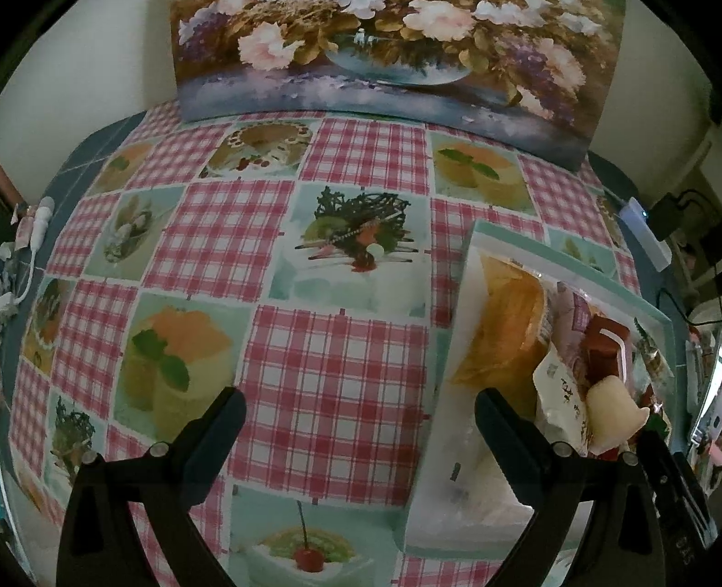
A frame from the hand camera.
The distance from the camera to the surface at <417, 393> exceeds that to the surface at <452, 435> by 1.1 inches.
The camera is separated from the surface at <412, 267> by 8.3 inches.
In the comparison between the surface at <236, 111> and the surface at <552, 429>, the closer to the camera is the surface at <552, 429>.
From where the picture was taken, the surface at <344, 459> is about 6.0 inches away.
